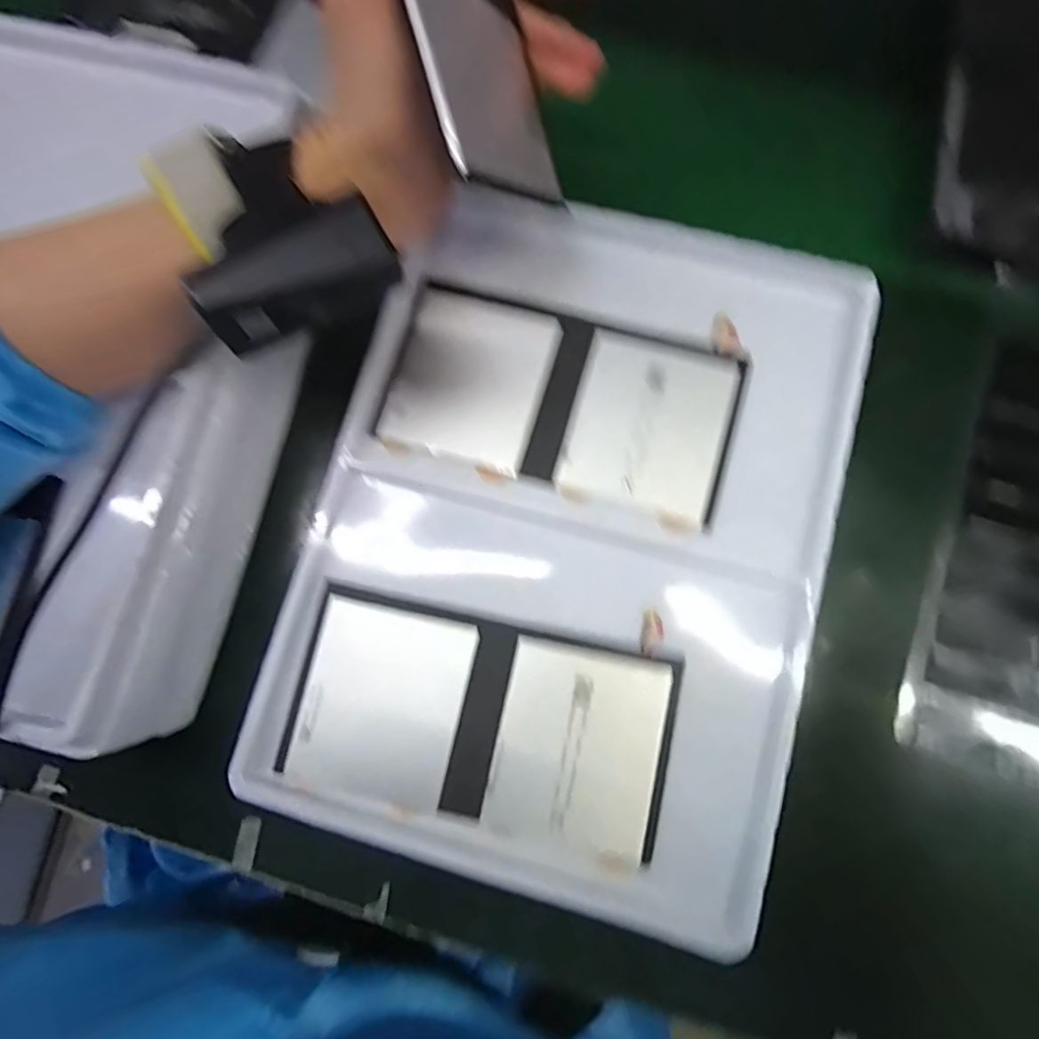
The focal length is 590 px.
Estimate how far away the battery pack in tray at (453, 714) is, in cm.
27.9
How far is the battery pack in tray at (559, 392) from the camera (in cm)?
30.1
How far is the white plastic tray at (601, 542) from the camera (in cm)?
29.8
